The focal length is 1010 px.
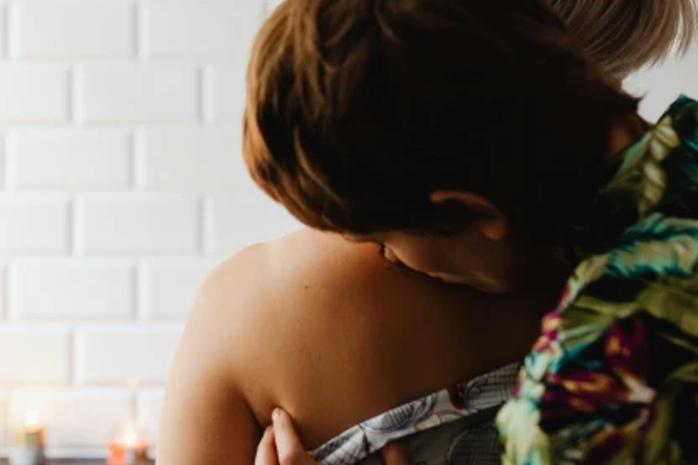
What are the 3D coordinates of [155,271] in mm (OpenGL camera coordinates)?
(-320, -64, -1654)

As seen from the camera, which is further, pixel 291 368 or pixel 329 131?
pixel 291 368

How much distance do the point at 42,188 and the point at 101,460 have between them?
466mm

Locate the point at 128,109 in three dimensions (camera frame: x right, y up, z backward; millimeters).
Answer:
(-361, 200, -1621)

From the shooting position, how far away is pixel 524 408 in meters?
0.56

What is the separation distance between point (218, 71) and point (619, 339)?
1.19 m

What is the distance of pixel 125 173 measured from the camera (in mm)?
1631

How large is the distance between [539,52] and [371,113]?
11 cm

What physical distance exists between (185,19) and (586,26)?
0.85 m

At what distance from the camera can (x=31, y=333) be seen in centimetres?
164

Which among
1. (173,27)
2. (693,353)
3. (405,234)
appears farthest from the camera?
(173,27)

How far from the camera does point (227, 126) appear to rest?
1.65m

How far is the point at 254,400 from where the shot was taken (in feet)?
2.57

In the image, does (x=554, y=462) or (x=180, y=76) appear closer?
(x=554, y=462)

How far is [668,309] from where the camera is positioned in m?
0.54

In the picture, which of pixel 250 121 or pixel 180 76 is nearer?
pixel 250 121

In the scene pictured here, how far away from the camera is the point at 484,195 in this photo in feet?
2.07

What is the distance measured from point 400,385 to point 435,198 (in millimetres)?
188

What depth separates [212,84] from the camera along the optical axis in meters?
1.63

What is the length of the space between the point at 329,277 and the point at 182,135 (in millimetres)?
928

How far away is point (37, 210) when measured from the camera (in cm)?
163

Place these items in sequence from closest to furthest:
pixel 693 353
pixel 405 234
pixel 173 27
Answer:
1. pixel 693 353
2. pixel 405 234
3. pixel 173 27

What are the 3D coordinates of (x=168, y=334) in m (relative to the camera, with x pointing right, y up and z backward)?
(-0.30, -0.17, -1.67)
